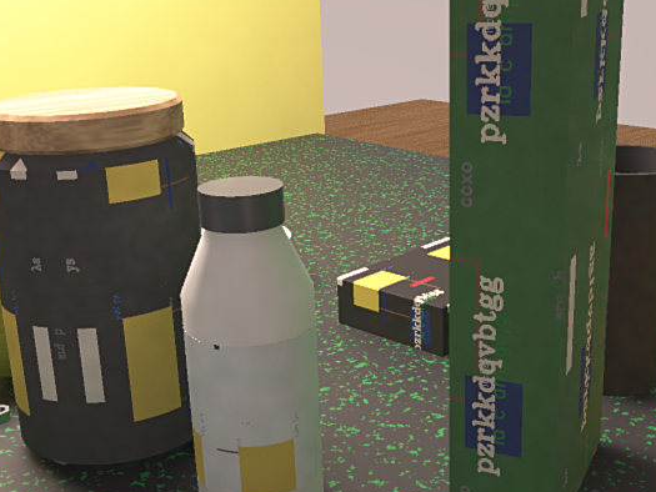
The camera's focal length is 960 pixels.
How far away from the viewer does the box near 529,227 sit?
Approximately 0.302 metres
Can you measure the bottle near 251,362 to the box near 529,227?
Approximately 0.104 metres
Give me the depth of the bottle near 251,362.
Approximately 0.328 metres
